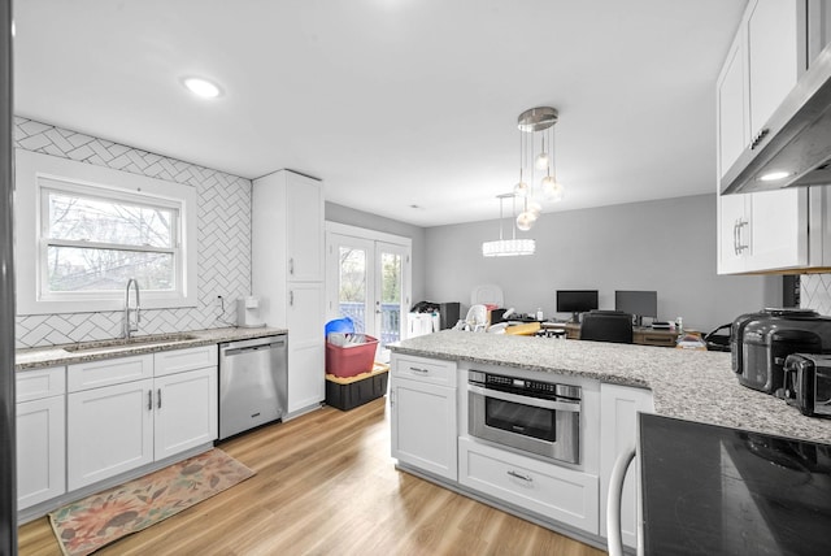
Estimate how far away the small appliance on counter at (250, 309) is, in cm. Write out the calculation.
Edge pixels: (250, 295), (250, 327)
Actual span ≈ 32.0 cm
Apparent span = 327 - 295 = 32 px
Focal length ≈ 340 px
Distance from the camera = focal length * actual span / apparent span = 340 * 32.0 / 32 = 340.0 cm
